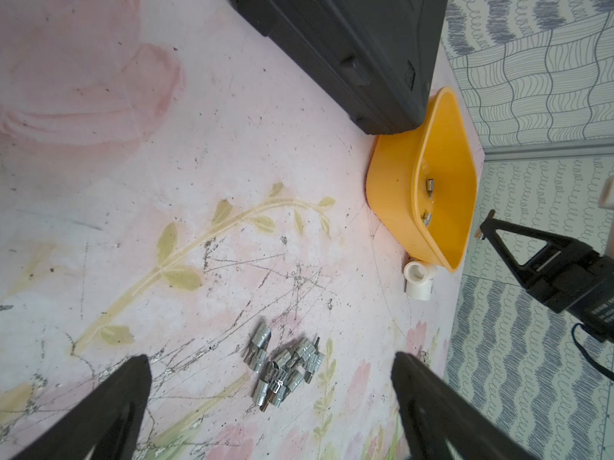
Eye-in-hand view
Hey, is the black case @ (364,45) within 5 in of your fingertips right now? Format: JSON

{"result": false}

